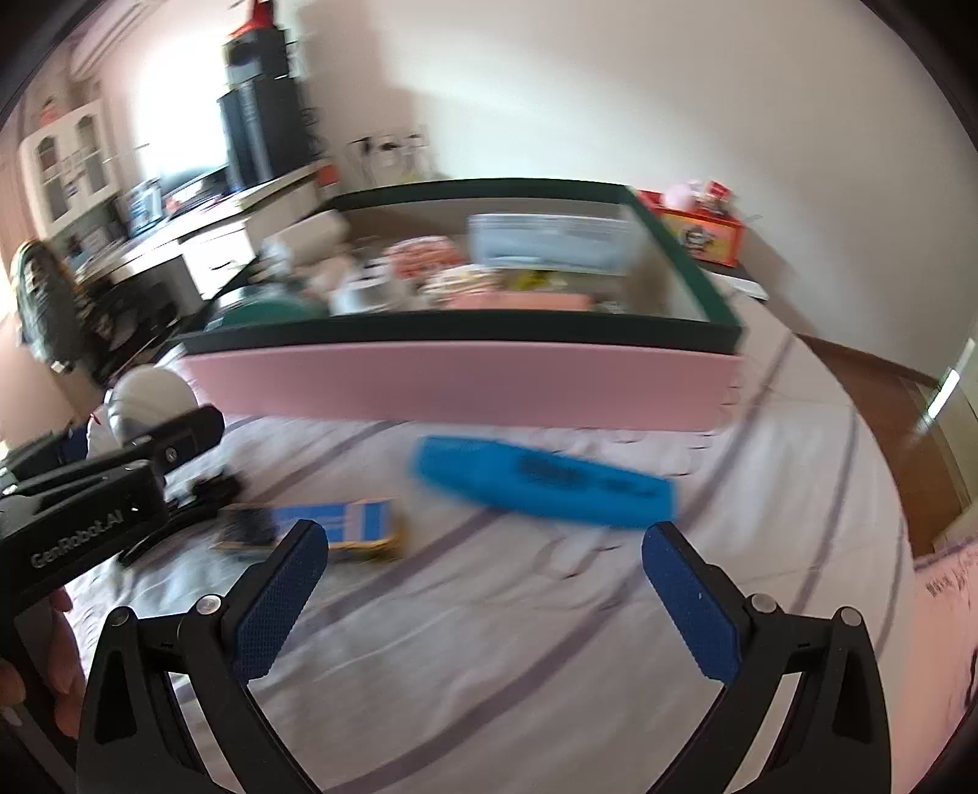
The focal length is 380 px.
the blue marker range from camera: 0.135 meters
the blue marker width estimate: 0.024 meters
